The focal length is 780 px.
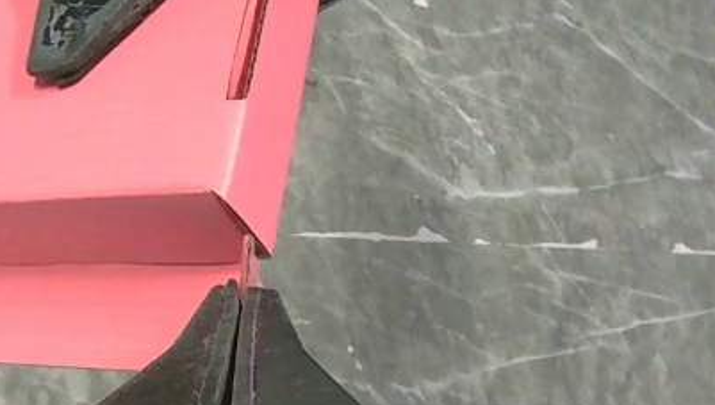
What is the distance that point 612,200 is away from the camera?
562mm

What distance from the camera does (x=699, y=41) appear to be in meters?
0.650

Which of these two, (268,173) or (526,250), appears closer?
(268,173)

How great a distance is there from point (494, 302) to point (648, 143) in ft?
0.621

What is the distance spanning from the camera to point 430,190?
0.512m

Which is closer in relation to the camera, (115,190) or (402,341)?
(115,190)

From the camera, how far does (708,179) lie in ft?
1.969

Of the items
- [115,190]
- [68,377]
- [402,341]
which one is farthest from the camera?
[402,341]

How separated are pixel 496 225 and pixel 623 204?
105mm

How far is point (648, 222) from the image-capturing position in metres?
0.566

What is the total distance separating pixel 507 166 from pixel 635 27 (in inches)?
7.29

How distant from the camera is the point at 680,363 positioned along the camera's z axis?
1.749ft

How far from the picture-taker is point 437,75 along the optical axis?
54.7 cm

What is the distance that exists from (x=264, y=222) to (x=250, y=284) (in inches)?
0.51

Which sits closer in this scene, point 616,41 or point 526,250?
point 526,250

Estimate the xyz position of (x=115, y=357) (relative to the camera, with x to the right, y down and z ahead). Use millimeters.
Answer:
(-51, 33, 157)

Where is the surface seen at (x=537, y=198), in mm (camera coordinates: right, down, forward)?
(120, -2, 540)

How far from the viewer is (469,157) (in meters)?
0.531

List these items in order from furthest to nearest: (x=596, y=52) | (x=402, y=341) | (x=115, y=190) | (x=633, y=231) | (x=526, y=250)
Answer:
1. (x=596, y=52)
2. (x=633, y=231)
3. (x=526, y=250)
4. (x=402, y=341)
5. (x=115, y=190)

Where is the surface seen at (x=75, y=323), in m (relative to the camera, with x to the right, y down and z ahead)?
(-0.061, 0.026, 0.163)

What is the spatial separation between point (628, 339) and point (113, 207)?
446mm

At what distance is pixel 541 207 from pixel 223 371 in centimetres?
46.1

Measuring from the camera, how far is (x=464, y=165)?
0.528 metres
